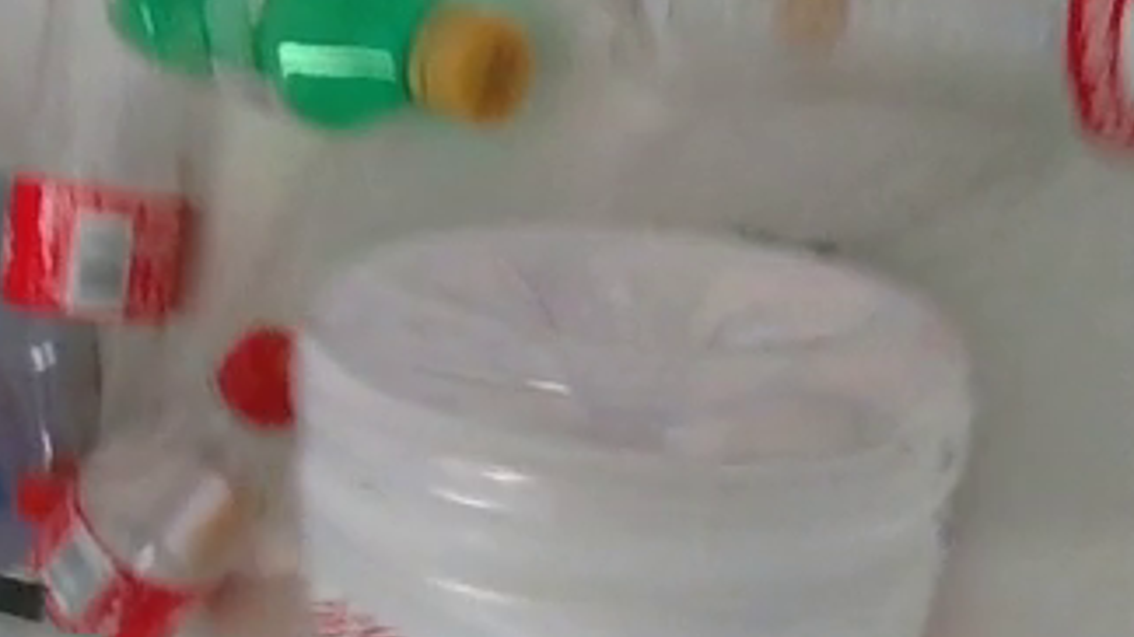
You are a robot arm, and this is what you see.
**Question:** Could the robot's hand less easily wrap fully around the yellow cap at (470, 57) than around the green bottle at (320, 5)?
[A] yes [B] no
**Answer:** [B] no

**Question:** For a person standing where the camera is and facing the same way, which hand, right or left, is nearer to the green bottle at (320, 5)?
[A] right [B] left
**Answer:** [B] left

